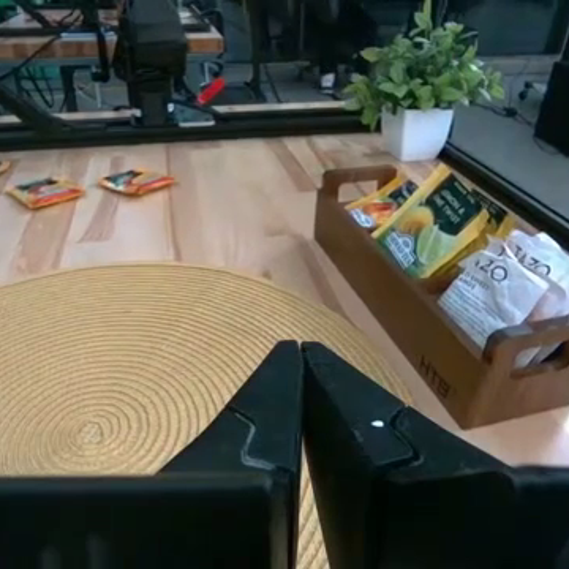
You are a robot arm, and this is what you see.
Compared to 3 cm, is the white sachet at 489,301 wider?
Yes
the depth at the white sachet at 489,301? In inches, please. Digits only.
11.4
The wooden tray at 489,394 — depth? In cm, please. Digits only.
28.1
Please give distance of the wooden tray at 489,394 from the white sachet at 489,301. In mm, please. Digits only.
52
